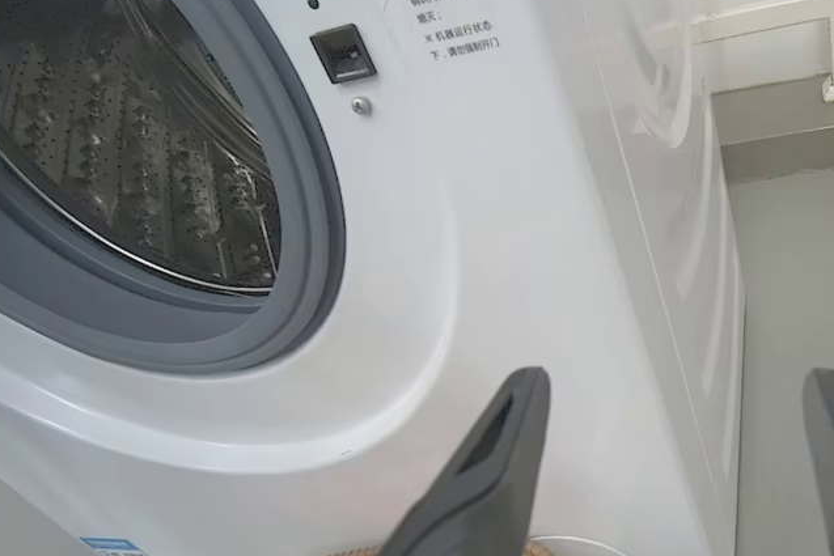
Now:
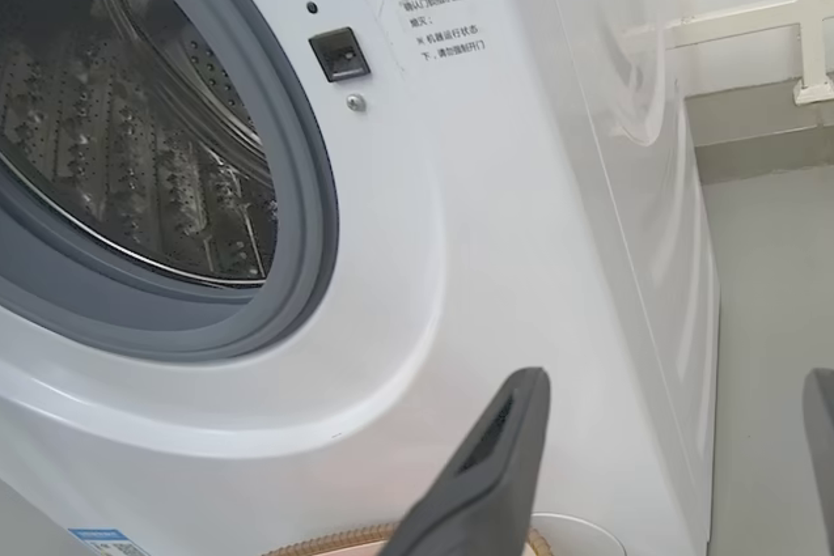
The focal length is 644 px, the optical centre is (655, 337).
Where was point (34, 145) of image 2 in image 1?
[45, 146]
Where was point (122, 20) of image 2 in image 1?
[136, 17]
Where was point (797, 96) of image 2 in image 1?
[826, 92]
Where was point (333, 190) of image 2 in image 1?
[338, 195]
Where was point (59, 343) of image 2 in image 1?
[64, 352]
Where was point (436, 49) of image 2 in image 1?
[446, 47]
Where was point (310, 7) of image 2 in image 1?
[311, 2]
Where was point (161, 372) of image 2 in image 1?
[167, 383]
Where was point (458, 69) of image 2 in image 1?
[470, 68]
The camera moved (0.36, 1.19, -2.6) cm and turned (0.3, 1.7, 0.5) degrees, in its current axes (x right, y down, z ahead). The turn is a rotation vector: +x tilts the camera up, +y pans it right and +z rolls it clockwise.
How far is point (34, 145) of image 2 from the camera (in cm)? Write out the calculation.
Match in image 1: (45, 146)
Lens distortion: too large to triangulate
Depth: about 55.2 cm
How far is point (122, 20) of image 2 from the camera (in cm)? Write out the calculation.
Match in image 1: (136, 17)
Lens distortion: too large to triangulate
Depth: about 64.2 cm
